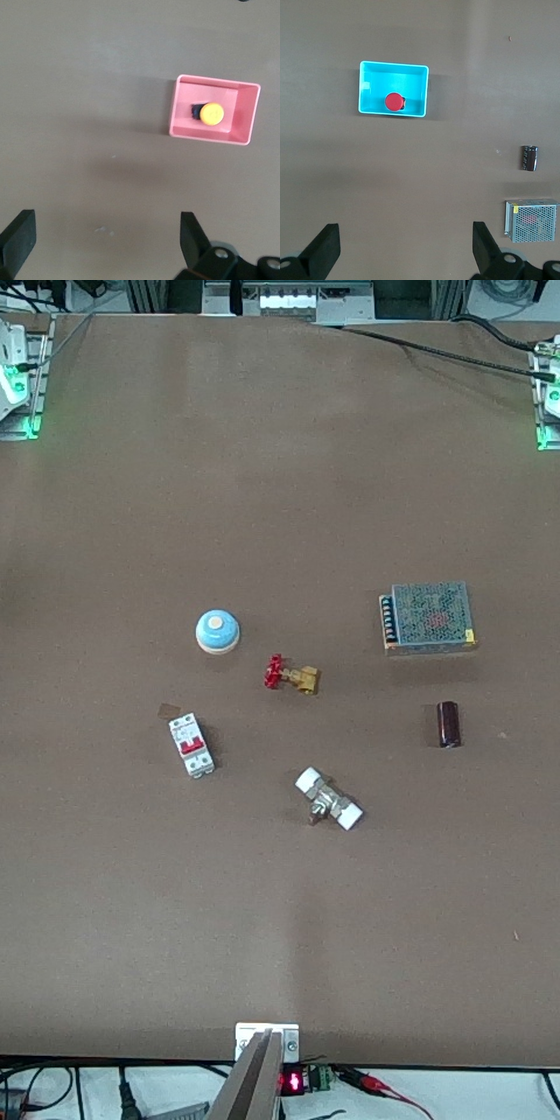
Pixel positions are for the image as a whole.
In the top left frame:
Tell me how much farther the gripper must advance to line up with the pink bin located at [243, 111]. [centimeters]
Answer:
30.7 centimeters
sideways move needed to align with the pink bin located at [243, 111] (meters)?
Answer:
right by 0.234 meters
